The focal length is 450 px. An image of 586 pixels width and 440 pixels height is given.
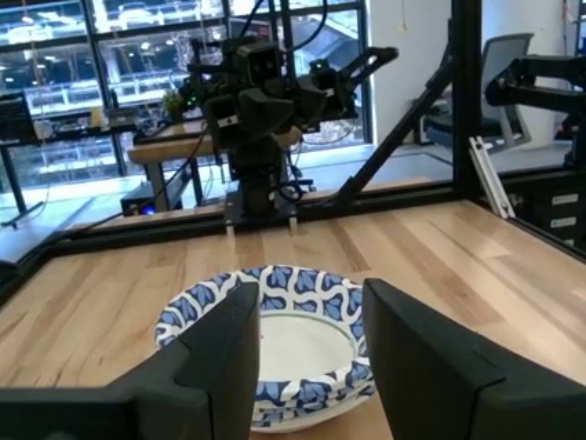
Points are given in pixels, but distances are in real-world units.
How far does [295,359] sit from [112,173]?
15.142ft

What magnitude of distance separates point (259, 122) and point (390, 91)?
14.220ft

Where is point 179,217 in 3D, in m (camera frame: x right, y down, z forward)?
(-0.209, -0.005, 0.814)

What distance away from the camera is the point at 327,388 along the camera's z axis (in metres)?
0.27

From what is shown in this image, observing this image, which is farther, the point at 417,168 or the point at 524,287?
the point at 417,168

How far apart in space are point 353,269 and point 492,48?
309.8cm

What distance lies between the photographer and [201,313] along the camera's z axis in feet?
1.26

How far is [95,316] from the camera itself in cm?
52.0

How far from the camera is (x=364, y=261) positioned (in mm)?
594

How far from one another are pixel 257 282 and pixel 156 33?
14.100 feet

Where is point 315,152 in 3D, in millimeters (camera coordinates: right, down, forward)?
(210, -663, 4426)

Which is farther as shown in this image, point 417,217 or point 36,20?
point 36,20

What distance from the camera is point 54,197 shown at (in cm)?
457.0

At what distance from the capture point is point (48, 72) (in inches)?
161.28

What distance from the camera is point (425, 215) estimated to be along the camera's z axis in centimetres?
73.3

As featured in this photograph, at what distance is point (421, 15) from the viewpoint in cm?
443.7

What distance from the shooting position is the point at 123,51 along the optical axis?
4.12 meters

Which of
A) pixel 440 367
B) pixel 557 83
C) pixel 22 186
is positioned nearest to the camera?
pixel 440 367

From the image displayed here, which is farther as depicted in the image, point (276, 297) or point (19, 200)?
point (19, 200)

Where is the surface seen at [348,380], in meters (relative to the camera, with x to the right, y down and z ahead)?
(0.034, 0.099, 0.279)

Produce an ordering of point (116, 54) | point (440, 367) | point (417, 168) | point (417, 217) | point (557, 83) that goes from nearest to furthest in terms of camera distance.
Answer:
1. point (440, 367)
2. point (417, 217)
3. point (557, 83)
4. point (417, 168)
5. point (116, 54)

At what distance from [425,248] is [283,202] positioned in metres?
0.27

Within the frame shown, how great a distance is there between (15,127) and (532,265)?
4598 millimetres
